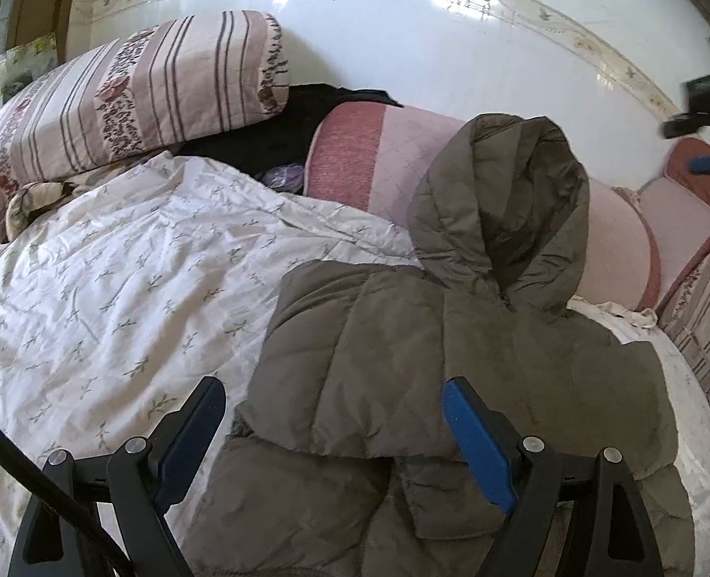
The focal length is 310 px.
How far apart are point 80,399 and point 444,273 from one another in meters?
0.391

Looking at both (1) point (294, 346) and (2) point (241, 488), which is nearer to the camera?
(2) point (241, 488)

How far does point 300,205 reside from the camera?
42.4 cm

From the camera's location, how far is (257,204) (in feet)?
1.362

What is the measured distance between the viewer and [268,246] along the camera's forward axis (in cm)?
37.8

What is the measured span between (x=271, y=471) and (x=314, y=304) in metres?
0.127

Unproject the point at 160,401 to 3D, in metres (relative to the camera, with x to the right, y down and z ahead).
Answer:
(-0.147, 0.086, 0.190)

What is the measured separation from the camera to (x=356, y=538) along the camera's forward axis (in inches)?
5.21

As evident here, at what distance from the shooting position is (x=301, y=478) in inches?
6.03

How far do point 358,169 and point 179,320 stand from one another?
1.041 ft

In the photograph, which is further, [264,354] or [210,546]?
[264,354]

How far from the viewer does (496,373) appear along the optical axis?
198mm

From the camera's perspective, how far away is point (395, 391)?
0.179 meters

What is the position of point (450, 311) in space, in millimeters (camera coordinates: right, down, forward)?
(78, 18, 244)

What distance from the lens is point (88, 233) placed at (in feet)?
1.025

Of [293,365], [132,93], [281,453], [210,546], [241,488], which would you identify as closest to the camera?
[210,546]

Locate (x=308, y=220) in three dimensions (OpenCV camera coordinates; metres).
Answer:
(-0.064, -0.096, 0.424)

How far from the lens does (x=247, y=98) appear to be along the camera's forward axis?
1.256 feet

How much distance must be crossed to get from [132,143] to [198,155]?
0.393 feet

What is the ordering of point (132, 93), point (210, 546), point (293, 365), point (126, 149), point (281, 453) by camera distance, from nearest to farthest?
point (210, 546), point (281, 453), point (293, 365), point (132, 93), point (126, 149)

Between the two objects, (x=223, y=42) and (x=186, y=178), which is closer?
(x=223, y=42)

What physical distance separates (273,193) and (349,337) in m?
0.293

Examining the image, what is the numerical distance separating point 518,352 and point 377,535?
0.176 metres
